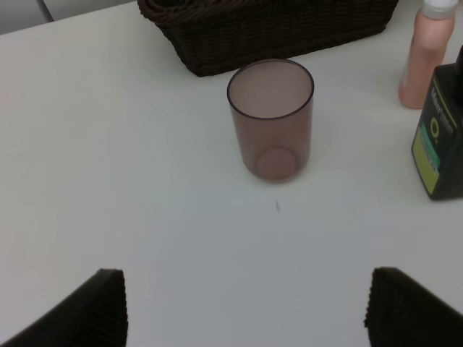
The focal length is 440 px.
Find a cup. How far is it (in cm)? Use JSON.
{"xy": [271, 119], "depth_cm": 31.9}
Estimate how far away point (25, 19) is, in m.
0.620
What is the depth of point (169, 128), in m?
0.448
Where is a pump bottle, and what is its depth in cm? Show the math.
Position in the image: (440, 138)
Edges: (437, 67), (437, 199)
Span in the image = 199 − 67 = 132 px
Actual span ≈ 10.7 cm
Depth = focal length × actual span / span in the image = 440 × 10.7 / 132 = 35.7 cm
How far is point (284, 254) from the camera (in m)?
0.358
